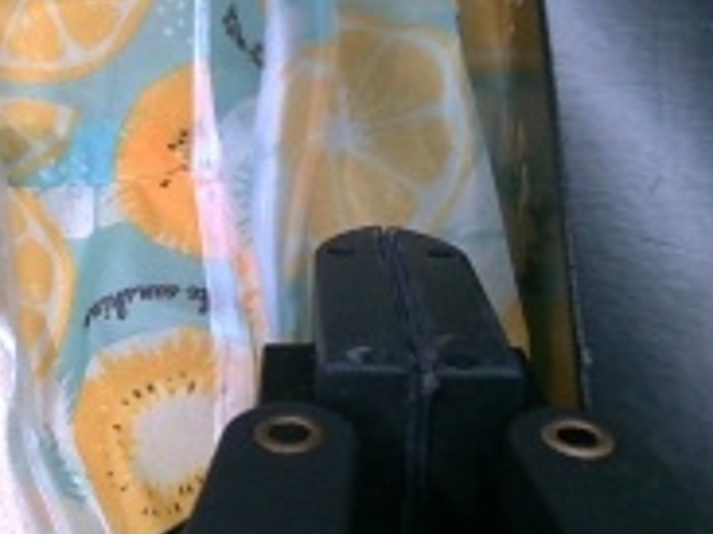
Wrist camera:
Quick one: pixel (91, 17) or pixel (301, 40), which is farther out from the camera? Answer in a sentence.
Of the two, pixel (301, 40) and pixel (91, 17), the farther is pixel (91, 17).
Quick one: pixel (496, 177) or pixel (485, 325), which is farther out from the camera? Answer in a sentence.
Of the two, pixel (485, 325) and pixel (496, 177), the farther is pixel (496, 177).
Quick one: pixel (703, 290) or pixel (566, 454), which is farther out from the camera? Answer in a sentence.
Of the two, pixel (566, 454) and pixel (703, 290), the farther is pixel (703, 290).
